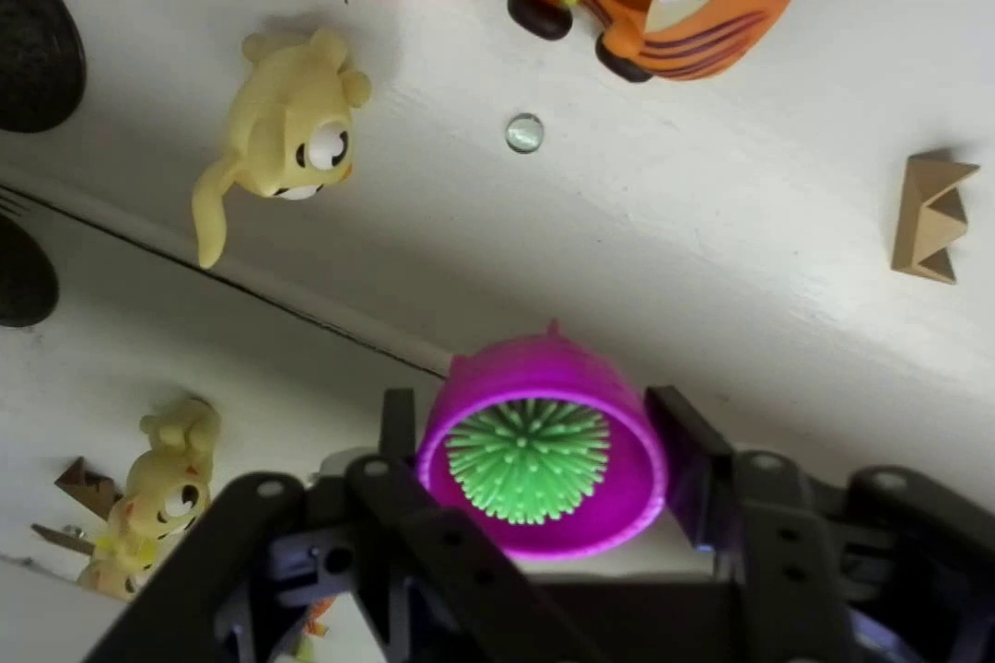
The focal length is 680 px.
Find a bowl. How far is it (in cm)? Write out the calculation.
Position in the image: (540, 367)
Endpoints: (449, 372), (645, 528)
Apparent size = sqrt((645 - 449)**2 + (528 - 372)**2) = 251 px
True size ~ 5.8 cm
Depth = focal length * true size / apparent size = 680 * 5.8 / 251 = 15.7 cm
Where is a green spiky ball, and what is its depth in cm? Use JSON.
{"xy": [527, 460], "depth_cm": 16.3}
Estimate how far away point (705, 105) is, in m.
0.318
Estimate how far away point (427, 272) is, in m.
0.399
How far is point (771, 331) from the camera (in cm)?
39.1
